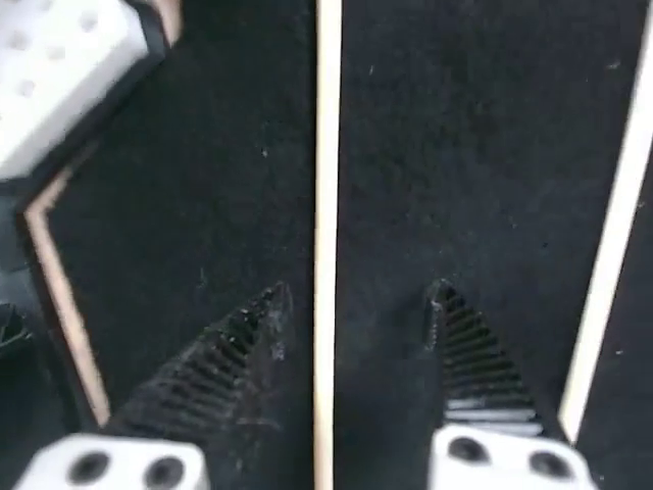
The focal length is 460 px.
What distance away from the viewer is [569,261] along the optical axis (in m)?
0.13

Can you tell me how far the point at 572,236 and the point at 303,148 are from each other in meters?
0.08

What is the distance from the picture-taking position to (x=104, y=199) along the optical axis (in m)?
0.13

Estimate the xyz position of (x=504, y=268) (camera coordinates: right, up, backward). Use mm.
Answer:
(52, -9, -132)

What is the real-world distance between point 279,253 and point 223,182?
0.082ft

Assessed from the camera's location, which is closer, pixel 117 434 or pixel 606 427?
pixel 117 434

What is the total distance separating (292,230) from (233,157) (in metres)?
0.03

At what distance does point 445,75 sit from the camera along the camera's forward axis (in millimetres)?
123

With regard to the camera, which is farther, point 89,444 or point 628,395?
point 628,395

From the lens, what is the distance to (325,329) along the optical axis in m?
0.13

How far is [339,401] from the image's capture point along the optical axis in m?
0.14

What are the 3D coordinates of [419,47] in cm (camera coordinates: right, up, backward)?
(2.6, 5.0, -12.1)

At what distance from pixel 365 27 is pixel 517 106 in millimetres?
46

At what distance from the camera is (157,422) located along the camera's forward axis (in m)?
0.08

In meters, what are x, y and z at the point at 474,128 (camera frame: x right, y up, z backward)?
(0.042, 0.030, -0.125)

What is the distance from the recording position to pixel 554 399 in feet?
0.46

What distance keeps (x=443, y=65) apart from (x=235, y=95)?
0.182 feet

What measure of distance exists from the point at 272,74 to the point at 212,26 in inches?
0.75

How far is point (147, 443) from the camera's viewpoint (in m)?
0.08

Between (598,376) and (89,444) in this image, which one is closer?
(89,444)

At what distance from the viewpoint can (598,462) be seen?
0.14 metres
